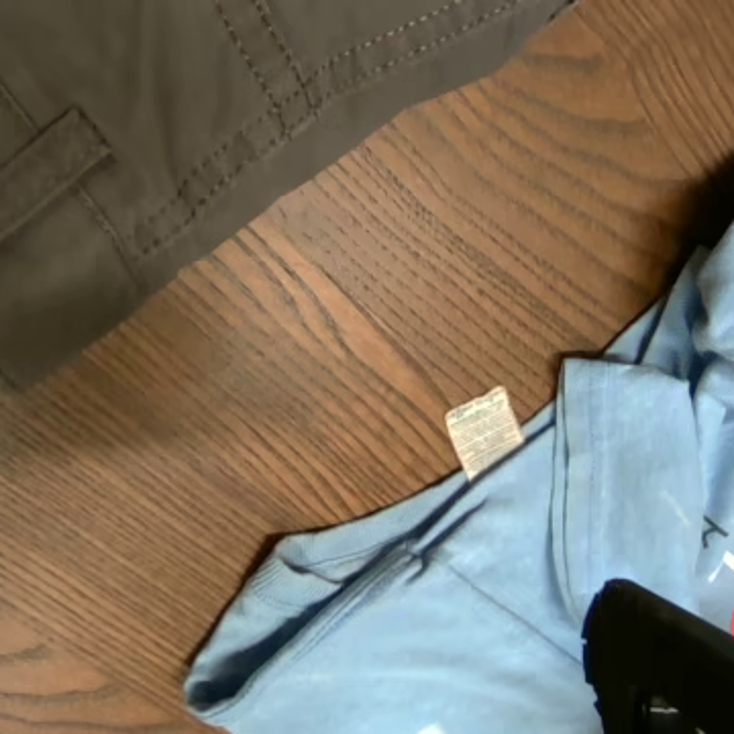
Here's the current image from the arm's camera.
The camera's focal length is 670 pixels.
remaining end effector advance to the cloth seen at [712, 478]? Approximately 16.5 cm.
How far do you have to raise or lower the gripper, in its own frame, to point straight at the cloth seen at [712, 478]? Down by 9.6 cm.
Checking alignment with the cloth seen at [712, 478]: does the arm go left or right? Right.
